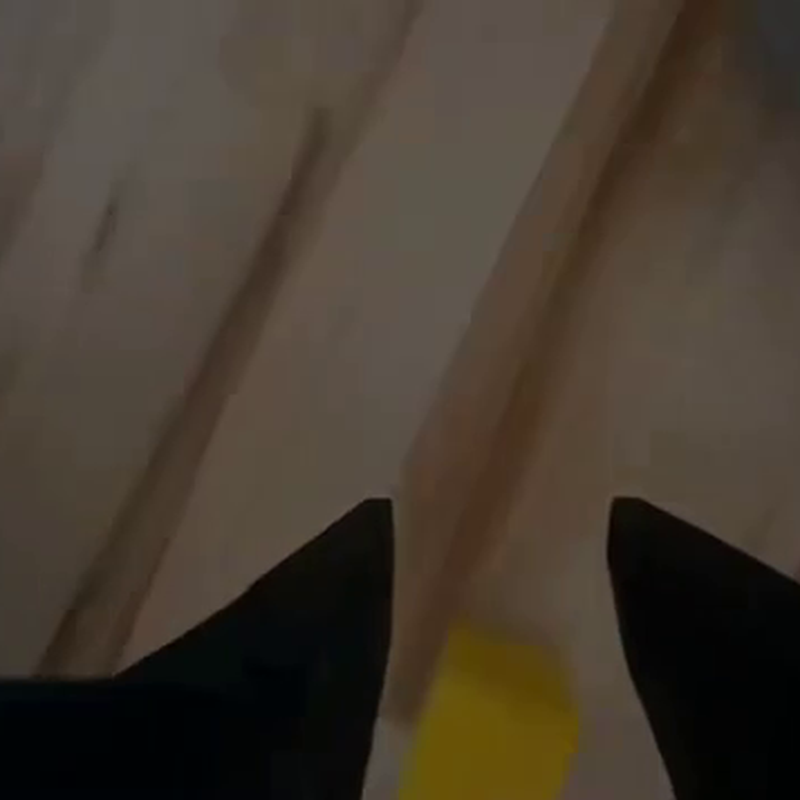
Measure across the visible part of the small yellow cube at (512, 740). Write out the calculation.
Actual size: about 3.6 cm
Edges: (422, 709), (572, 761)
Size in pixels = sqrt((572 - 422)^2 + (761 - 709)^2) = 159 px
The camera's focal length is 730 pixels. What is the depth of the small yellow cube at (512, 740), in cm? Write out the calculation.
Distance from the camera = focal length * actual size / size in pixels = 730 * 3.6 / 159 = 16.5 cm
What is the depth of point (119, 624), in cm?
17.9
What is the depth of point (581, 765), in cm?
16.9
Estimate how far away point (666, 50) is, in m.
0.163
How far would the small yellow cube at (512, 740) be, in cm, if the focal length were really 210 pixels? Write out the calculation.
Distance from the camera = focal length * actual size / size in pixels = 210 * 3.6 / 159 = 4.8 cm
